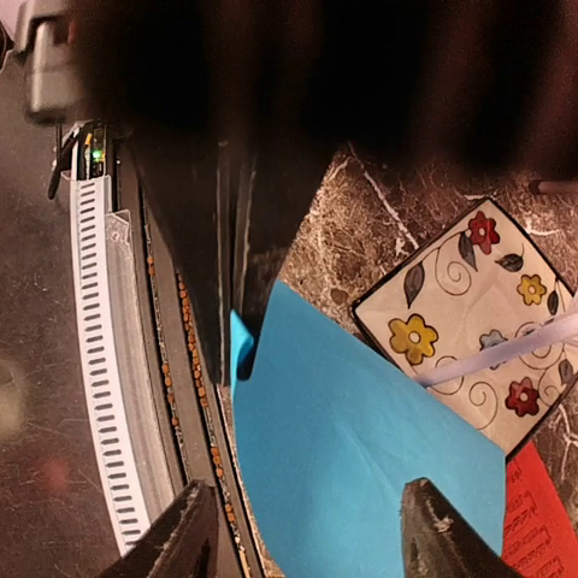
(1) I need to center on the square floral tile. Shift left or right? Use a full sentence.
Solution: To bring the tool in line with the square floral tile, nudge it right.
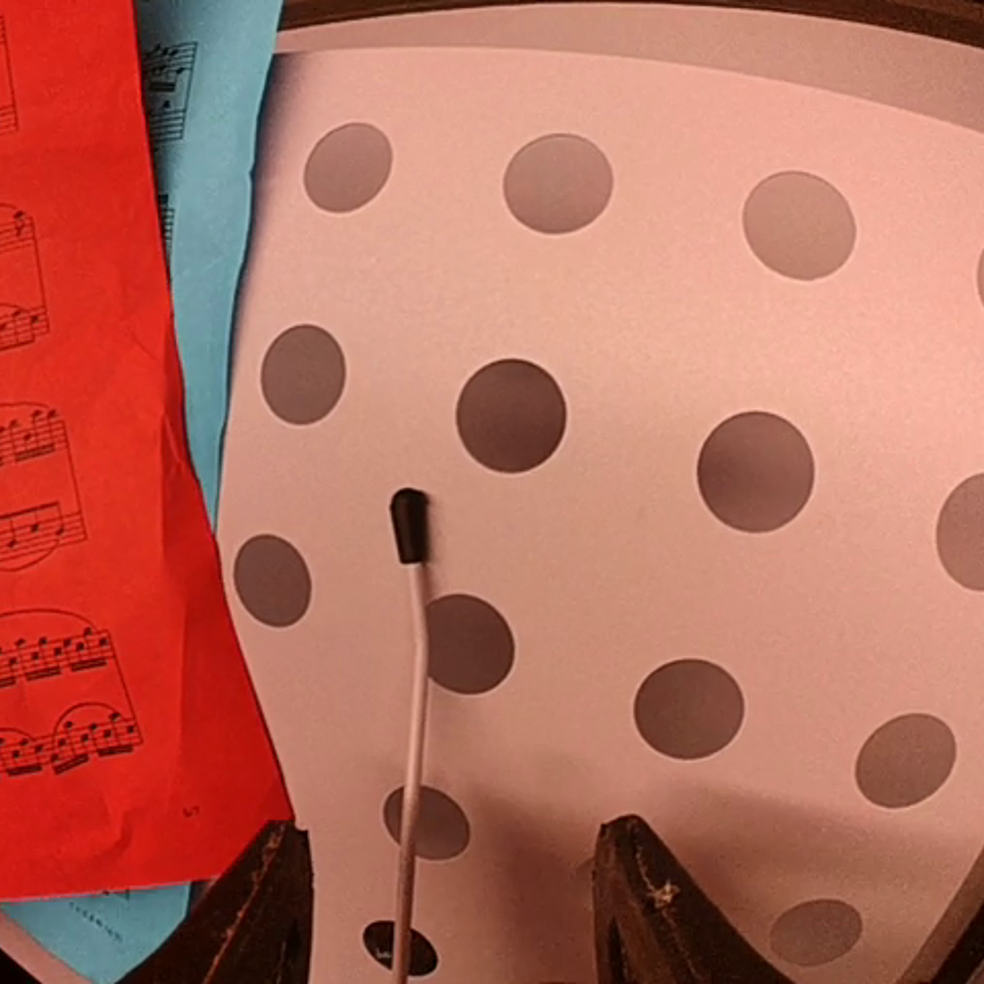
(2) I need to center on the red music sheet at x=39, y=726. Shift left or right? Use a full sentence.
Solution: To bring the tool in line with the red music sheet, nudge it left.
